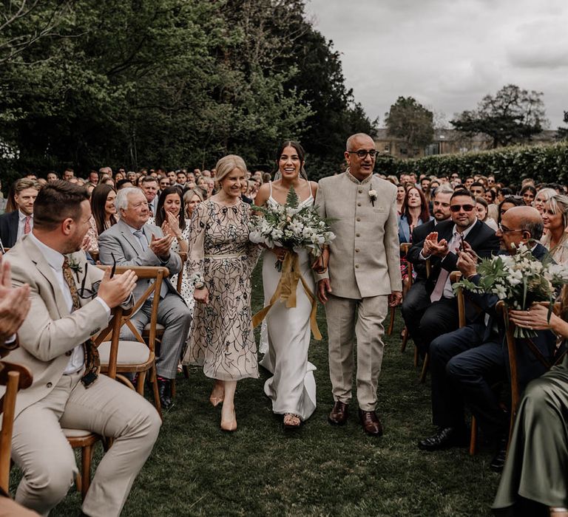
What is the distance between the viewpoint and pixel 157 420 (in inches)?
126

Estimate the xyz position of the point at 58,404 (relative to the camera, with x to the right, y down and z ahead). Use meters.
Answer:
(-1.21, 0.78, 3.06)

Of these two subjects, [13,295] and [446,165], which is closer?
[13,295]

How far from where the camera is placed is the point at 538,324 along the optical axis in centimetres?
341

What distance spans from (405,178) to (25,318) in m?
13.0

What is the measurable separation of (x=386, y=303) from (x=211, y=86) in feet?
74.6

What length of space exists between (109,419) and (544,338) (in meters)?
2.91

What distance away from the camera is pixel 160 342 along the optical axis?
5.43 m

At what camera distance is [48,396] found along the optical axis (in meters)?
3.04

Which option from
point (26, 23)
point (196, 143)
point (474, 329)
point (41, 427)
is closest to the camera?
point (41, 427)

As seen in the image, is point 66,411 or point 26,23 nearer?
point 66,411

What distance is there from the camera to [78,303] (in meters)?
3.35

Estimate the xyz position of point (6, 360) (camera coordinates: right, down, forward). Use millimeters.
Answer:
(-1385, 511, 2848)

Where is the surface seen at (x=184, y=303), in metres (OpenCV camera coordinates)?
(-0.95, 0.44, 5.48)

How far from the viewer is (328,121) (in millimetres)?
36781

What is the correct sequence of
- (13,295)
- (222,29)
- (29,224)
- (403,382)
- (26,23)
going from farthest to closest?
(222,29) → (26,23) → (29,224) → (403,382) → (13,295)

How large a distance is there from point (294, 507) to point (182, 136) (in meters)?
23.4

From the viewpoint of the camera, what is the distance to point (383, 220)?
4812 millimetres

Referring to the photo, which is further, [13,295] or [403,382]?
[403,382]

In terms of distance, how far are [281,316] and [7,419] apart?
292 cm

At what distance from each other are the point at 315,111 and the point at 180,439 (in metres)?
31.4

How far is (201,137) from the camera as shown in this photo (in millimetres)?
27141

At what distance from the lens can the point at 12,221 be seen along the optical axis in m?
7.29
